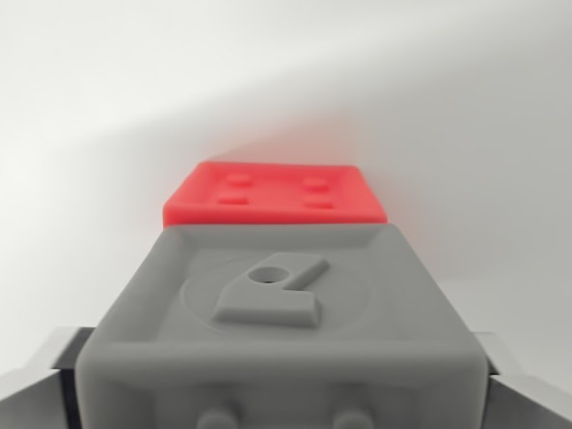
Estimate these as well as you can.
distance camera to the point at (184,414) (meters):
0.074
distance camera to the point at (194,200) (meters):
0.121
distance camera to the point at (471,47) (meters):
0.152
